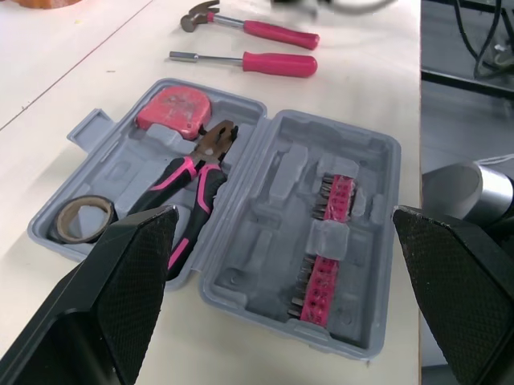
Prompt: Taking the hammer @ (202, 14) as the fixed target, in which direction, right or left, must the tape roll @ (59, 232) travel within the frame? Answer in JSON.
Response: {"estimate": "right"}

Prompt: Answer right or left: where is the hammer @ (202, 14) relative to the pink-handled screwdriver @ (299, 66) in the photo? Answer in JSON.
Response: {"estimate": "left"}

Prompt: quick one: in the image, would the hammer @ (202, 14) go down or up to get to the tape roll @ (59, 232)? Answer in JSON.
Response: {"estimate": "down"}

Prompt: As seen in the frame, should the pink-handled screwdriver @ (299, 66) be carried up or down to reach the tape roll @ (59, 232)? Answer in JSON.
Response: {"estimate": "down"}

